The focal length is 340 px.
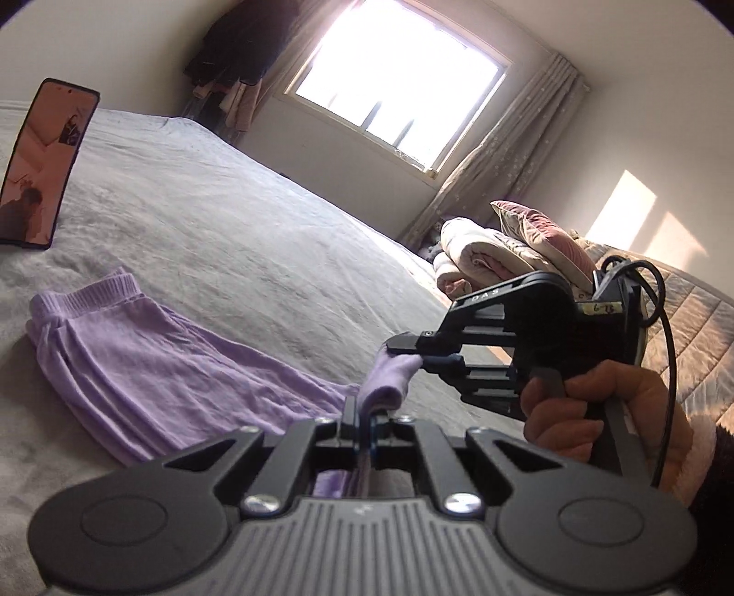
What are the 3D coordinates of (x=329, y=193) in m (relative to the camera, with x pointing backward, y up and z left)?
(-2.526, 1.007, 0.253)

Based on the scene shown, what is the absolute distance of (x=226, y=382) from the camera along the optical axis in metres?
0.25

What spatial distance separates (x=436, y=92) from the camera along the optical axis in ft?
7.61

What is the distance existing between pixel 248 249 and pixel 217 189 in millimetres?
309

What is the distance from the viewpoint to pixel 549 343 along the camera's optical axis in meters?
0.21

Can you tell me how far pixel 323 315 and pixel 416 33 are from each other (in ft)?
9.57

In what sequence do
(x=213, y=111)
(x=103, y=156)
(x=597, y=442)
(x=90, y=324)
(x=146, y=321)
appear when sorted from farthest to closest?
(x=213, y=111), (x=103, y=156), (x=146, y=321), (x=90, y=324), (x=597, y=442)

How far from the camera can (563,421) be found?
18.1 centimetres

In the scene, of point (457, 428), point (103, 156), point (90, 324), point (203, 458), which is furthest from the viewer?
point (103, 156)

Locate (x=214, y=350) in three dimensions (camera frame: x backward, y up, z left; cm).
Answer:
(-27.4, -2.4, 12.6)

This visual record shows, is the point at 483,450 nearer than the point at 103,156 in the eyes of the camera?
Yes

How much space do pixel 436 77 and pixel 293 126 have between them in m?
1.25

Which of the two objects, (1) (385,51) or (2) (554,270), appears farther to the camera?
(1) (385,51)

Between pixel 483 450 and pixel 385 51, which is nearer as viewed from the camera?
pixel 483 450

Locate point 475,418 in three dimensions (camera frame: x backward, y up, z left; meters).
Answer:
(-0.481, -0.143, -0.170)

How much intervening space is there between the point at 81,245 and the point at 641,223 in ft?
6.37

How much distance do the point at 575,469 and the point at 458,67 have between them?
3144mm

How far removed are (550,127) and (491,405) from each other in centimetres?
293.3

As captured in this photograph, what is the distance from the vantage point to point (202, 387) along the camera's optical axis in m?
0.23

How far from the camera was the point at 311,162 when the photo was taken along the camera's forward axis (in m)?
2.43

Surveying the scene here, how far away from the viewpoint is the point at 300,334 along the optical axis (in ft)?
1.31

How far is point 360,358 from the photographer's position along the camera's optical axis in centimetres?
43.6

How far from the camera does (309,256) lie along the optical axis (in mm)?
676
